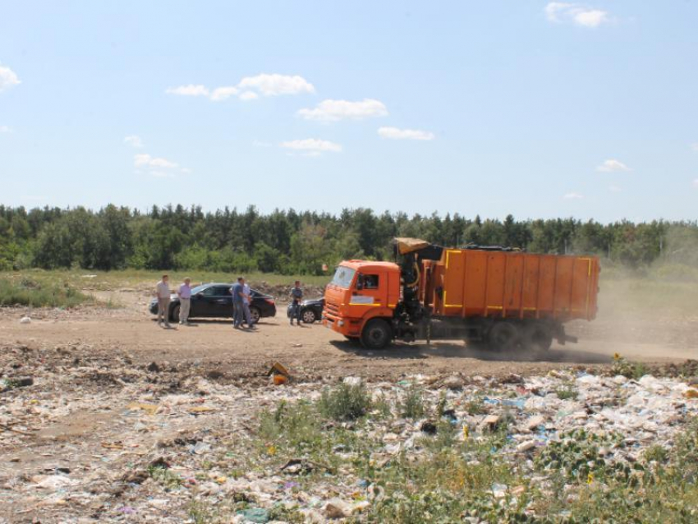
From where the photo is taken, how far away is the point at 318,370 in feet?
54.9

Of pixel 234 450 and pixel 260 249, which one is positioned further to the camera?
pixel 260 249

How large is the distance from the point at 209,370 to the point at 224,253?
4954 cm

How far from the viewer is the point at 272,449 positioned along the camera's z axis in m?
9.48

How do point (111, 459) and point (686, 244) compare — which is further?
point (686, 244)

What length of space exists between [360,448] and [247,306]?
15093 mm

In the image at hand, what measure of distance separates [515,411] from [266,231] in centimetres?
6817

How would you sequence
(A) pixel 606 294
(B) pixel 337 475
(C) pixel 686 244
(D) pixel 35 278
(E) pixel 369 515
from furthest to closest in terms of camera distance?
(C) pixel 686 244 > (D) pixel 35 278 > (A) pixel 606 294 > (B) pixel 337 475 > (E) pixel 369 515

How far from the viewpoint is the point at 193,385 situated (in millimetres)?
14305

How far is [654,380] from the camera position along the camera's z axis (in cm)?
1477

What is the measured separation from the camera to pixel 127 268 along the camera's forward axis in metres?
65.0

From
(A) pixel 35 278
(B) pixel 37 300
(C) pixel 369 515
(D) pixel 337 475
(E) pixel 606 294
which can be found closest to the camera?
(C) pixel 369 515

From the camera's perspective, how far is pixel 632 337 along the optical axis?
25328mm

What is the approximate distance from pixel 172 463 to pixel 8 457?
2.05 metres

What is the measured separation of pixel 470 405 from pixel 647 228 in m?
65.4

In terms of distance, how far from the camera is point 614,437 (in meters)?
9.48

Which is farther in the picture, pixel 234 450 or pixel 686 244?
pixel 686 244

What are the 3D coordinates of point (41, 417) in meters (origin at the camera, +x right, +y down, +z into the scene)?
(-4.57, 2.31, 11.16)

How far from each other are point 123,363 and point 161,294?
7006mm

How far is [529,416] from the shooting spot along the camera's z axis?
11.5m

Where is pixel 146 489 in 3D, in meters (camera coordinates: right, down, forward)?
(-2.14, 2.40, 7.95)

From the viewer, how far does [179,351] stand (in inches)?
723

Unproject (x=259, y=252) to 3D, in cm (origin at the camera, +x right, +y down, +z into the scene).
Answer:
(-756, -79, 6319)
